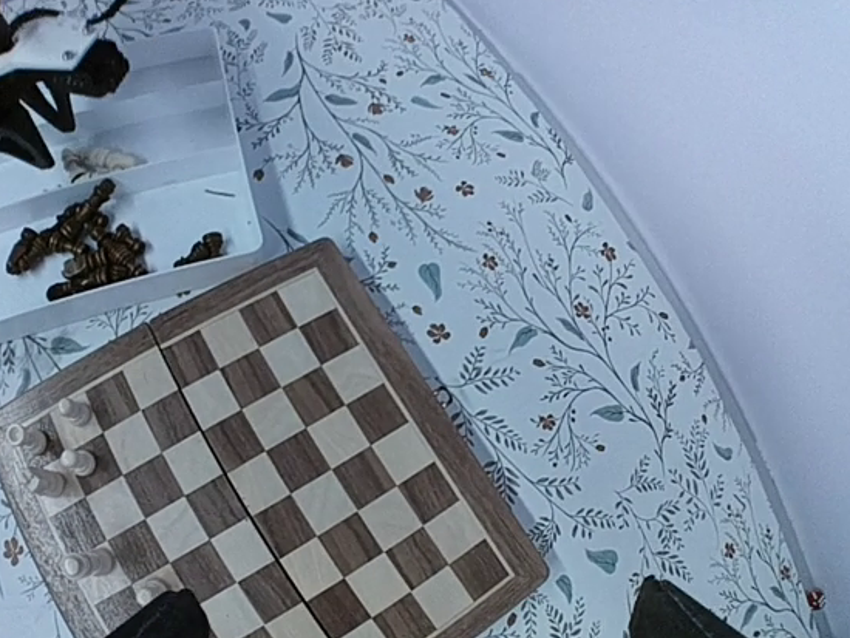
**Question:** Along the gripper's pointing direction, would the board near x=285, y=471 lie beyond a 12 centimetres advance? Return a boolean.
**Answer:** true

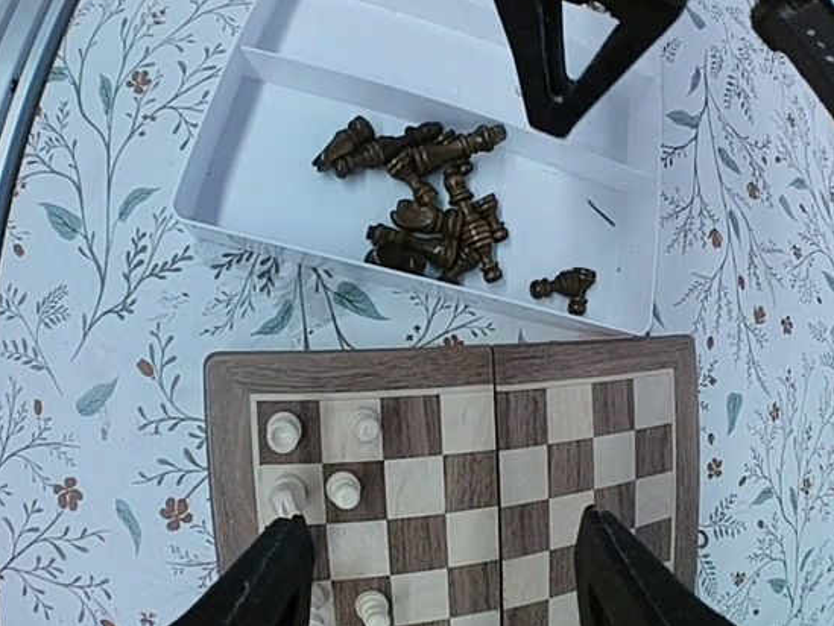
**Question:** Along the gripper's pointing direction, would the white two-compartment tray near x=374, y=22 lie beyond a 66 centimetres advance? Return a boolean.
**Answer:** false

